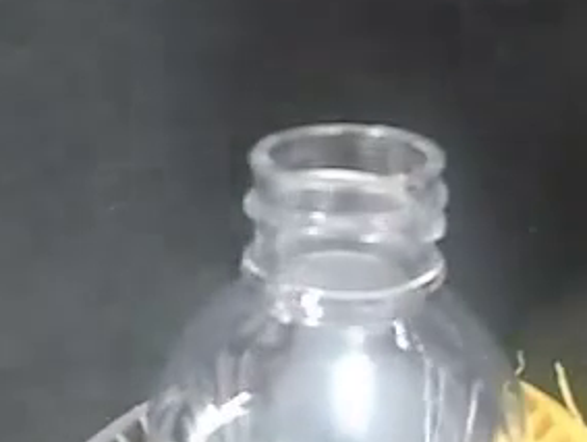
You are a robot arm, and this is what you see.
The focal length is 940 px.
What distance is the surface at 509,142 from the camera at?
Around 13.8 centimeters.
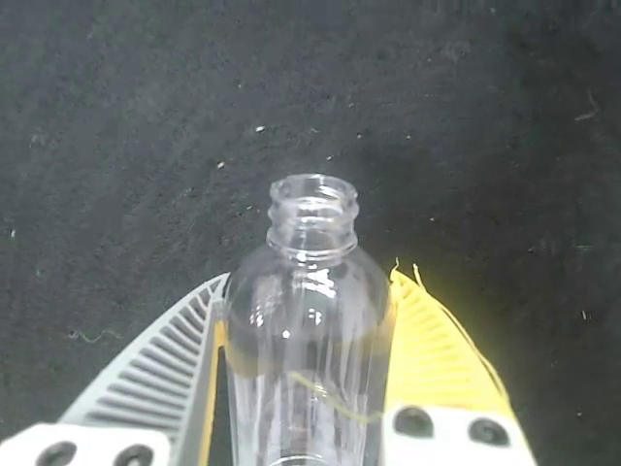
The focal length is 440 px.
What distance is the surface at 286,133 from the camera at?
Around 13.0 centimeters.
